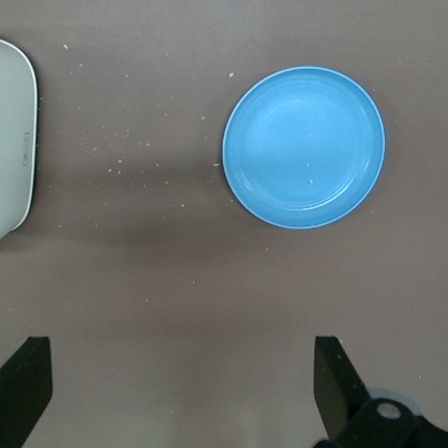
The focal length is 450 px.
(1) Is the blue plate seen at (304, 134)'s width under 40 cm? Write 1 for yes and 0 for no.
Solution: 1
